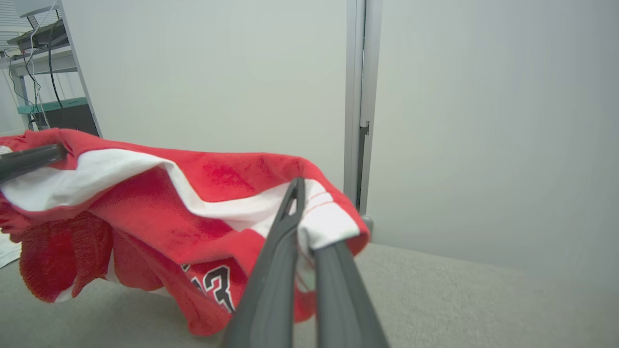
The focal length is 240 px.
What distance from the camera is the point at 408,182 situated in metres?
0.57

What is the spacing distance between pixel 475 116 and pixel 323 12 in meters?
0.39

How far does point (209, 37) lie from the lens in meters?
0.61

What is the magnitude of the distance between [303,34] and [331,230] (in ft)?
1.86

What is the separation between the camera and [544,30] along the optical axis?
0.38m

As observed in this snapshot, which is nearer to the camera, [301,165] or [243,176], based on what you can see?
[301,165]

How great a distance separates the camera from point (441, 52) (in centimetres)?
45.2

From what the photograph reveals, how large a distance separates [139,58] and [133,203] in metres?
0.81

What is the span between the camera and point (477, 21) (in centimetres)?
41.5

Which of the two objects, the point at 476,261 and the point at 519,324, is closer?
the point at 519,324

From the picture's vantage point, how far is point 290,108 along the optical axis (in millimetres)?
606

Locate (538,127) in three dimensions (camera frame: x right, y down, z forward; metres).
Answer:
(0.444, -0.084, 0.436)

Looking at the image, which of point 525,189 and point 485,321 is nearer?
point 485,321

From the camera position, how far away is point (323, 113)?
581mm

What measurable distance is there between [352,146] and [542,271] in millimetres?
535

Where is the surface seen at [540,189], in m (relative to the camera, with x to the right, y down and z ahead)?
(0.483, 0.038, 0.472)

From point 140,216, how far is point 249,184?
0.221ft

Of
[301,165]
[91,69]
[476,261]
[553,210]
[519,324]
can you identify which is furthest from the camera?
[91,69]

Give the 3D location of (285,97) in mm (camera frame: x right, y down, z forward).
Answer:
(-60, -188, 601)

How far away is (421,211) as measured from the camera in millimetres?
585

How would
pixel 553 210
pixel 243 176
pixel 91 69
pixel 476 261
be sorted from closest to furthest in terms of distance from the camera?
pixel 243 176
pixel 553 210
pixel 476 261
pixel 91 69

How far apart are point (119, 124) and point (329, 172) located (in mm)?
818

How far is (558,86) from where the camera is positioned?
403mm
